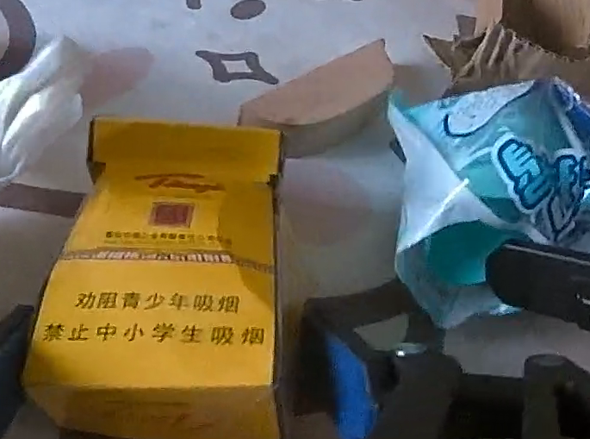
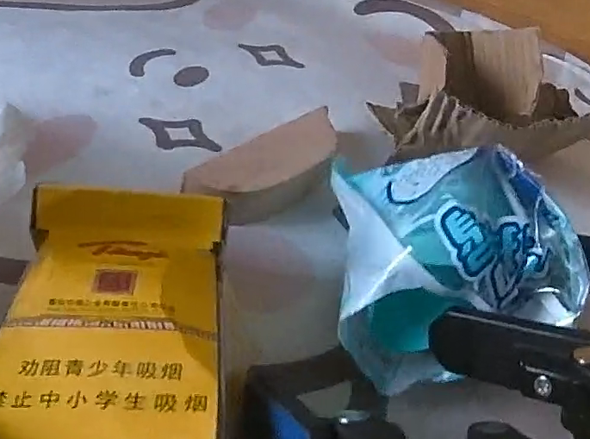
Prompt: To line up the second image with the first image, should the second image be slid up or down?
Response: Up.

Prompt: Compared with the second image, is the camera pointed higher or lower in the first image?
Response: Lower.

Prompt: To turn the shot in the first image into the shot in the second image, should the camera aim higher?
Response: Yes.

